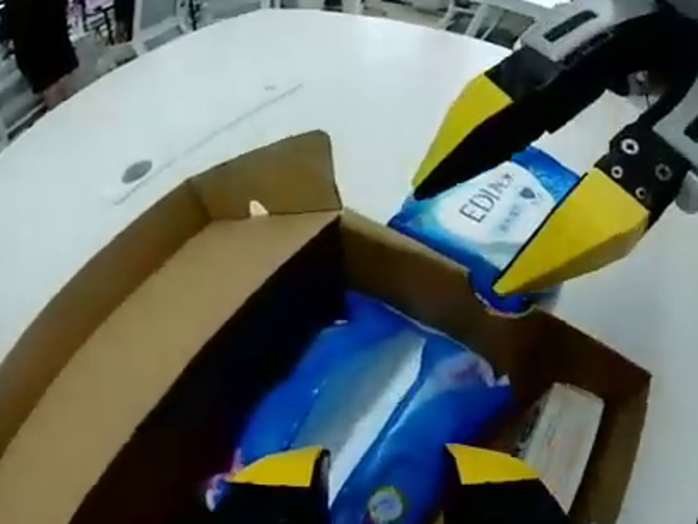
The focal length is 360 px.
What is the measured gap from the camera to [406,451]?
0.12 meters

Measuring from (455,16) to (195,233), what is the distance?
95.42 inches

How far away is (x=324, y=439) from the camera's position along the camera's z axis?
12.3 cm

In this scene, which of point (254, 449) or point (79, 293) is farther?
point (79, 293)

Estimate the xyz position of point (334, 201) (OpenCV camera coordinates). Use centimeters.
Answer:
(-0.7, -2.8, 16.3)

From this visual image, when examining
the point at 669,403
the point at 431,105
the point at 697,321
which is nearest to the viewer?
the point at 669,403

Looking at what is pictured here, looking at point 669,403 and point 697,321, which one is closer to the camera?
point 669,403

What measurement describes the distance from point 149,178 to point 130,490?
32.1cm

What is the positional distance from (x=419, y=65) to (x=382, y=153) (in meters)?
0.28

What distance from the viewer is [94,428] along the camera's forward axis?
0.351 feet

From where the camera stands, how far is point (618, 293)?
0.749 feet

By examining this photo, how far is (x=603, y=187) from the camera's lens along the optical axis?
0.08 m

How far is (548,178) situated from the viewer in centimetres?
26.7

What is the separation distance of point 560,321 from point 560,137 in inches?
14.10

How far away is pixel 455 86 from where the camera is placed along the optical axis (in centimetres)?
45.5

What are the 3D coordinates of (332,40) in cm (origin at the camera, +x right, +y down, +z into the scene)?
(-4.2, -42.6, 60.3)

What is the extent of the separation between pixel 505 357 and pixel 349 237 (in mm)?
87

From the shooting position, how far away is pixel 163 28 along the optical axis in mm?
1847

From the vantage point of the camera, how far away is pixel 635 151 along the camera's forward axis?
0.07 metres

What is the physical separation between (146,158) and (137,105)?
0.685 ft

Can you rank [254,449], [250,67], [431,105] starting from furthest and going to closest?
[250,67]
[431,105]
[254,449]

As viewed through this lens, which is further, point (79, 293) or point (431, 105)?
point (431, 105)

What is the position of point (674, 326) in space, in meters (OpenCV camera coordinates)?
(0.267, 0.048, 0.205)
